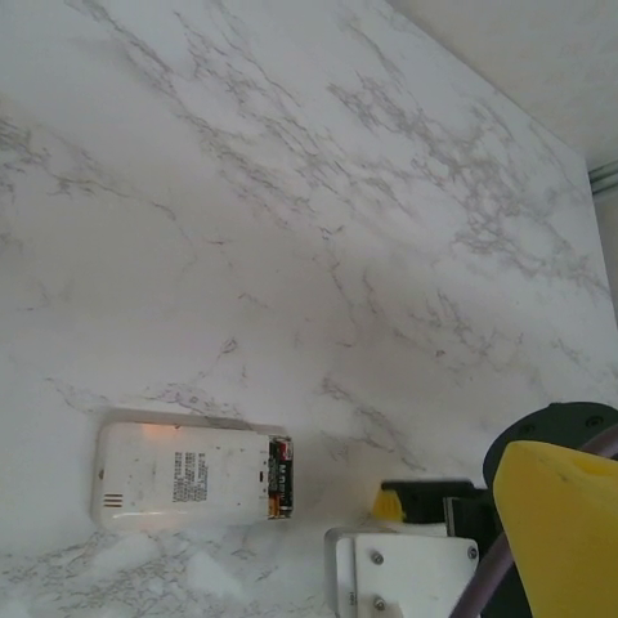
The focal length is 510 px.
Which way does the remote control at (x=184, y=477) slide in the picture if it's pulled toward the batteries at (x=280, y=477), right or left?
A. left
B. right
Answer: B
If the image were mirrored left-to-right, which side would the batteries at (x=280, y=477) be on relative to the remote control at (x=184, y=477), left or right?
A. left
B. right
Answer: A
